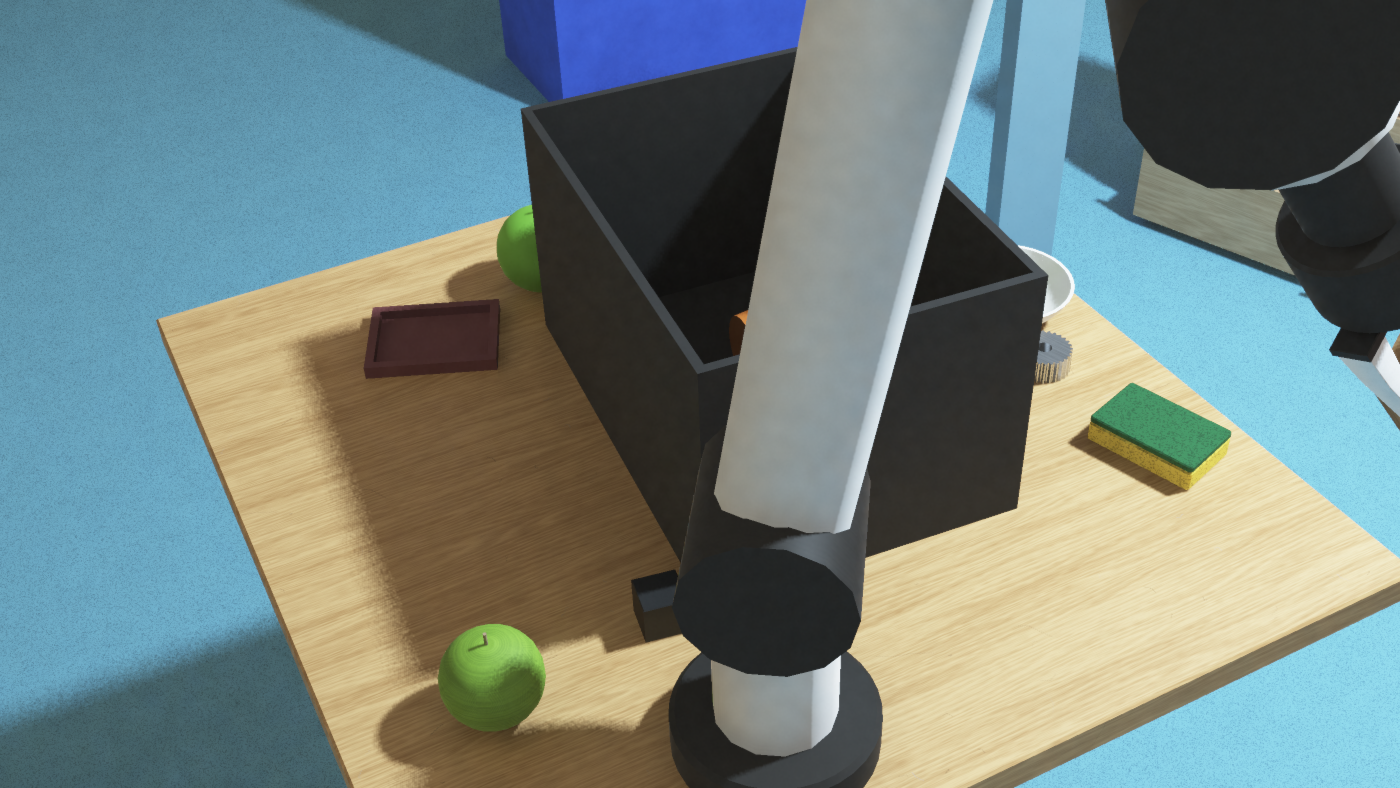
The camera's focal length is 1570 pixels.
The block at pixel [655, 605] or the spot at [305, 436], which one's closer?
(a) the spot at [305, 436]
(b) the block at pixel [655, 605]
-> b
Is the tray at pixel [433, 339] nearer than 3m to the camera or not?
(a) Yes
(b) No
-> a
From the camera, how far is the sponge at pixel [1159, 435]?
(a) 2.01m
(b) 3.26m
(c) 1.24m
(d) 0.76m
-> c
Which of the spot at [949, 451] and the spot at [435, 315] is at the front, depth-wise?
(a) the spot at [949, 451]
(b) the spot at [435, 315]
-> a
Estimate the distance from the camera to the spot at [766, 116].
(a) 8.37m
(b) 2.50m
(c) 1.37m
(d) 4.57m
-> c
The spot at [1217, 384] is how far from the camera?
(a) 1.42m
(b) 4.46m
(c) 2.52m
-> c
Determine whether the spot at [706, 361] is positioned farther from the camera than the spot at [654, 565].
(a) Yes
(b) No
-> a
